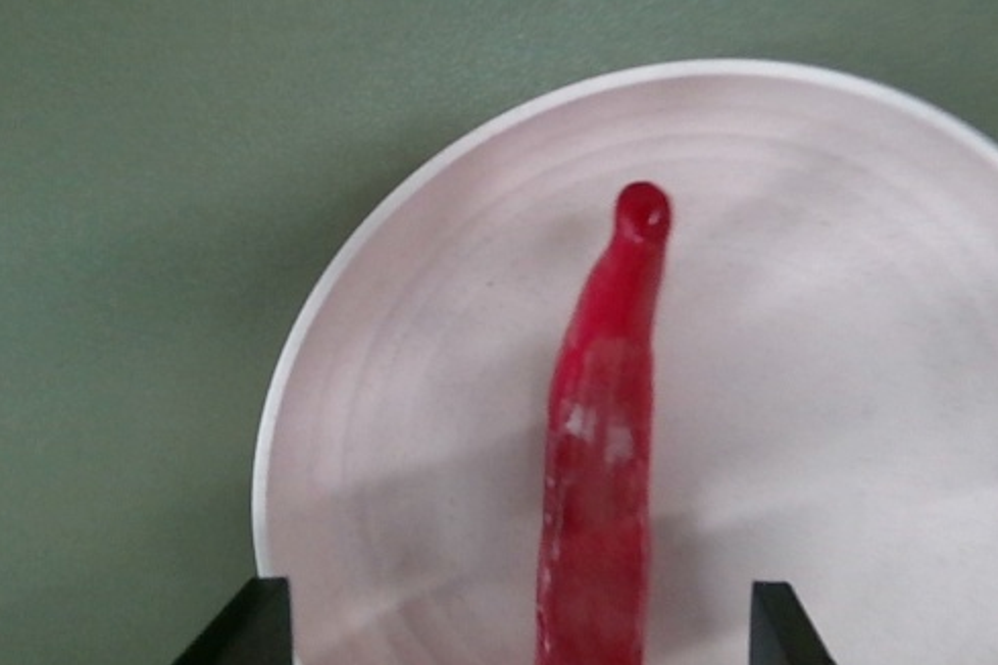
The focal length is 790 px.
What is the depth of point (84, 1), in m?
0.172
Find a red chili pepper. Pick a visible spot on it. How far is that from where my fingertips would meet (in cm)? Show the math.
Where the fingertips would meet: at (524, 599), depth ≈ 16.4 cm
Red chili pepper: at (592, 588), depth ≈ 17.2 cm
Forward = object depth - fingertip depth = 17.2 - 16.4 = 0.8 cm
Right of the fingertips ≈ 1.4 cm
Down from the fingertips ≈ 0.1 cm
Straight-line distance = √(forward² + right² + down²) = √(0.8² + 1.4² + 0.1²) = 1.6 cm
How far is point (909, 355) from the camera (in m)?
0.189
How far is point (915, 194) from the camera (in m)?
0.173
